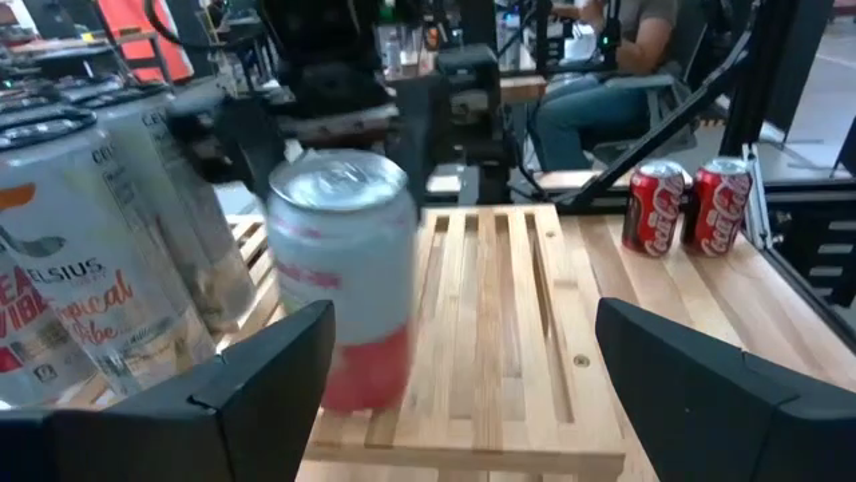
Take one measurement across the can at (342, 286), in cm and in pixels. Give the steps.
Actual span: about 13.4 cm
Edges: (342, 150), (342, 410)
Span in pixels = 410 - 150 = 260 px
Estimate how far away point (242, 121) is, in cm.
22.0
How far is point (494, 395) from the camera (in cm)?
23.5
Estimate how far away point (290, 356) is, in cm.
8.0
